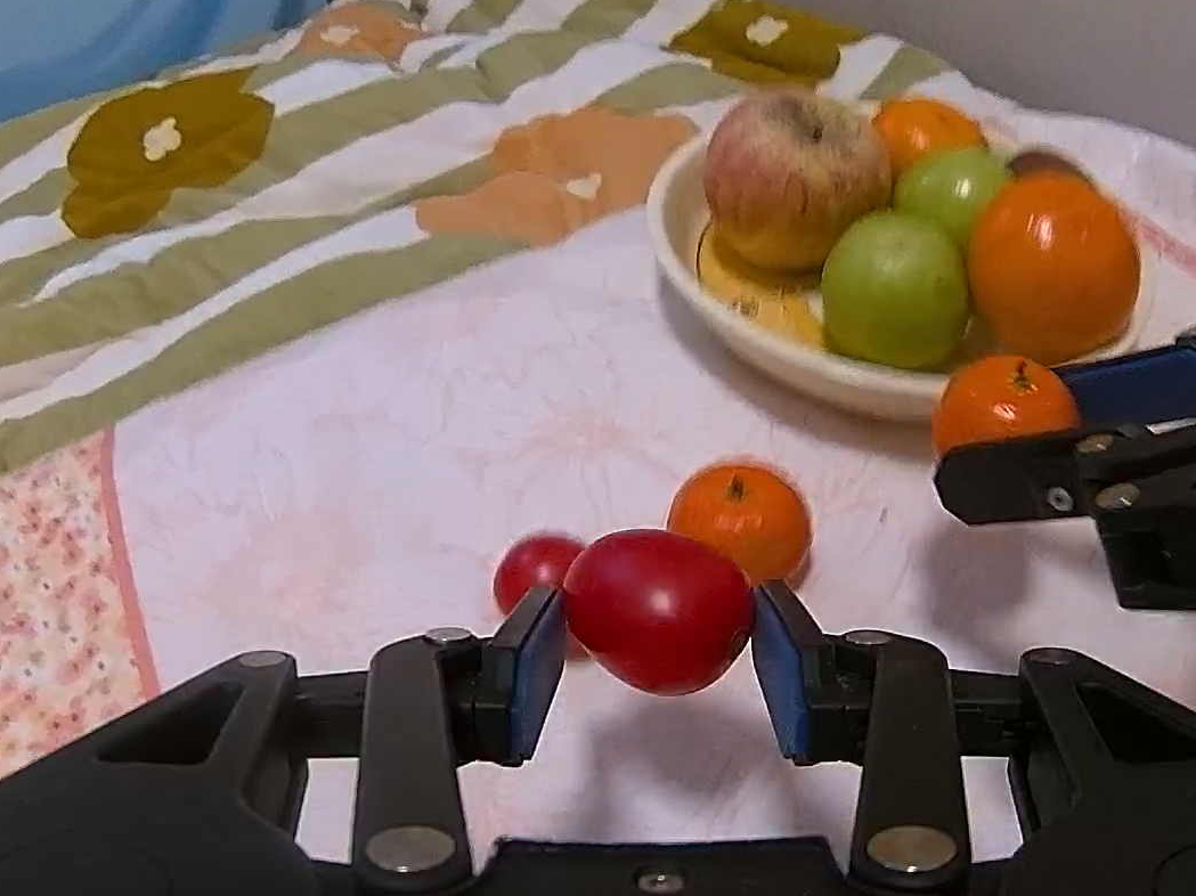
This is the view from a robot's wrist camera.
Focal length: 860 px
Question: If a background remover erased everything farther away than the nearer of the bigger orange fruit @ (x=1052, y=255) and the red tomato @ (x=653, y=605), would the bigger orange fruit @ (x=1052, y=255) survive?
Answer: no

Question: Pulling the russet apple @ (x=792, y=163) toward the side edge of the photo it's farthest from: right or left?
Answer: left

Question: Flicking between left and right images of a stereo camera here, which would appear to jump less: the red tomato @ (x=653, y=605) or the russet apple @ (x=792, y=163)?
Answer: the russet apple

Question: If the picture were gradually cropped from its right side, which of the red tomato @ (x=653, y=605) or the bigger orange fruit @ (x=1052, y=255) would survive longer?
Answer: the red tomato

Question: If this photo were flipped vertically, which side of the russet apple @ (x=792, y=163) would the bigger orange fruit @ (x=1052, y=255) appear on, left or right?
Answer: right

